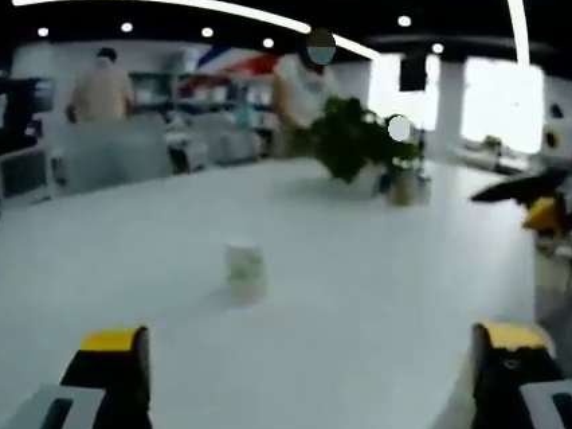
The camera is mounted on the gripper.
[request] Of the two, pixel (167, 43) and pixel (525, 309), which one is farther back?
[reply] pixel (167, 43)
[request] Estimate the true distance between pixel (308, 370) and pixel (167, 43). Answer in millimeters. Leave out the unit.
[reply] 5416
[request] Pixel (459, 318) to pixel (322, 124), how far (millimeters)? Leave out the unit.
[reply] 662
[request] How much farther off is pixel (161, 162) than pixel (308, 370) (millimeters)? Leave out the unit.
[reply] 794
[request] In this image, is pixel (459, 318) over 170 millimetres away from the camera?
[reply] yes
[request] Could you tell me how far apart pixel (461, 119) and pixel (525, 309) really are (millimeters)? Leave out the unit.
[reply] 5142
